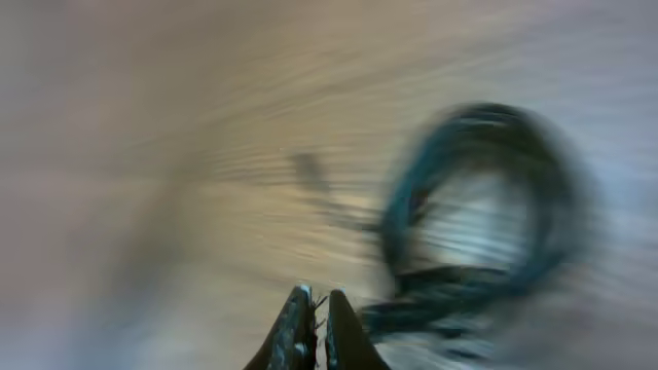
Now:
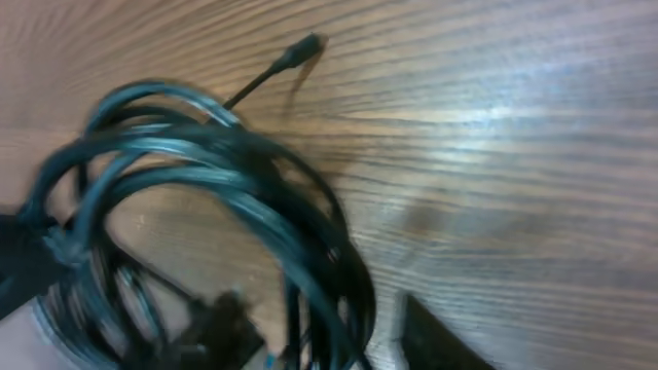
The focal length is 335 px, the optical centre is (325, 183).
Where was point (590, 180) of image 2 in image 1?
[642, 280]
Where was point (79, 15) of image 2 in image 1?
[182, 91]
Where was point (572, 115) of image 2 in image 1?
[618, 216]
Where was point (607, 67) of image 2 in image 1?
[650, 176]
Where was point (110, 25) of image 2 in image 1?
[206, 100]
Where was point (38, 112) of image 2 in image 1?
[129, 163]
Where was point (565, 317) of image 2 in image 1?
out of view
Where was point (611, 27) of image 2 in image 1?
[650, 143]
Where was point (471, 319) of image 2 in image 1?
out of view
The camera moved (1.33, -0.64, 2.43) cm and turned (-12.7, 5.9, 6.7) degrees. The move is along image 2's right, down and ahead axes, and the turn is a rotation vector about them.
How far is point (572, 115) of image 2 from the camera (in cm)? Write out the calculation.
In image 1: (618, 216)
Lens distortion: small
Without the rotation = (618, 216) rotated by (12.7, -5.9, -6.7) degrees = (563, 111)
Shift in x = 563 - 572 = -9 px, too small to triangulate
Depth by eye ≈ 15.4 cm
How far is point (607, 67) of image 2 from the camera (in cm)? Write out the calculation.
In image 1: (650, 176)
Lens distortion: small
Without the rotation = (650, 176) rotated by (12.7, -5.9, -6.7) degrees = (593, 70)
Shift in x = 593 - 607 = -14 px
Pixels from centre = 593 - 325 = 268 px
Depth = (focal length * move right - pixels from centre * move ahead) / shift = (335 * 1.33 - 268 * 2.43) / (-14) = (445.55 - 651.24) / (-14) = -205.69 / (-14) = 14.7 cm
